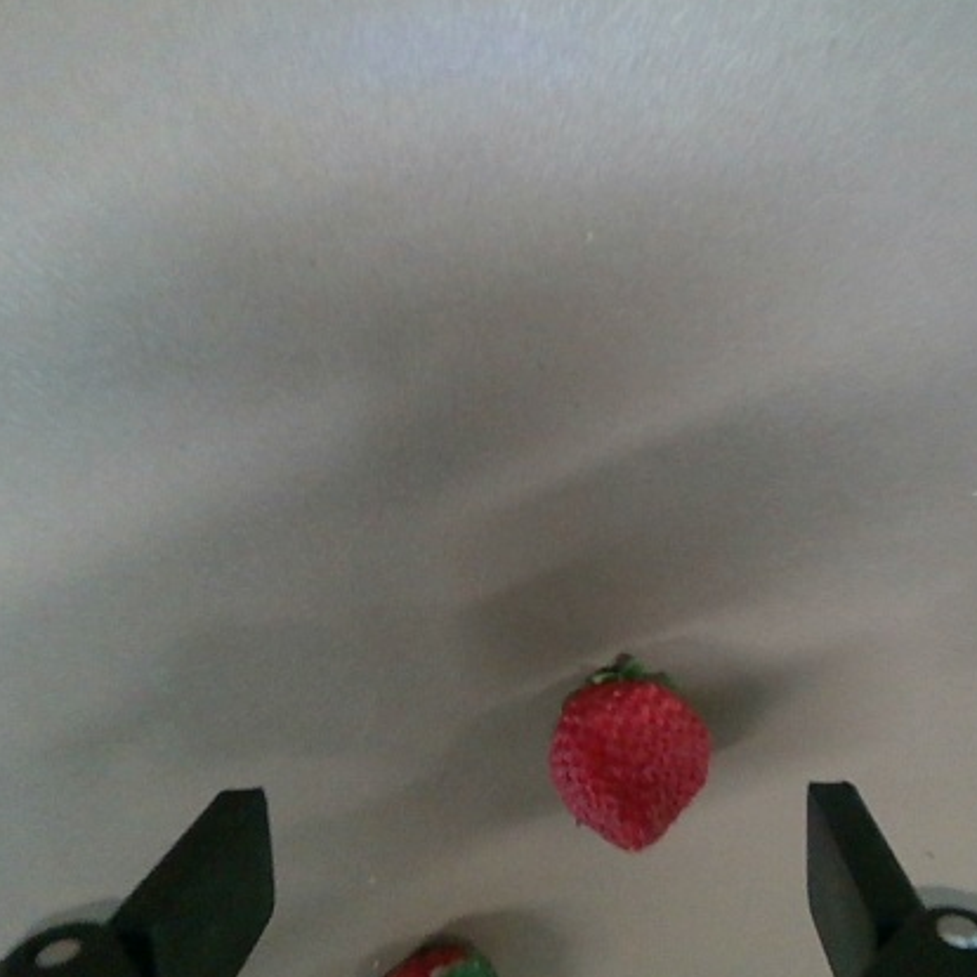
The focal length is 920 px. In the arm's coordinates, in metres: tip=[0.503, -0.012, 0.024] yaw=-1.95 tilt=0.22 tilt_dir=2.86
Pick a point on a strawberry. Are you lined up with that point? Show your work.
Strawberry: pixel (628, 758)
Going straight down, the gripper lands at: (545, 684)
Error right in the picture ≈ 0.018 m
Error up in the picture ≈ -0.007 m
Picture right, in the arm's axes = (cos(yaw), sin(yaw)) = (cos(-1.95), sin(-1.95)) = (-0.370, -0.929)
Picture up, in the arm's axes = (-sin(yaw), cos(yaw)) = (0.929, -0.370)
Move = error right · picture right + error up · picture up = 0.018 · (-0.370, -0.929) + (-0.007) · (0.929, -0.370) = (-0.013, -0.014) m
New position = tip + move = (0.503, -0.012) + (-0.013, -0.014) = (0.490, -0.026) m
Length of the move = √((-0.013)² + (-0.014)²) = 0.019 m
Lined up (within 0.02 m)? 0.019 < 0.02, so yes
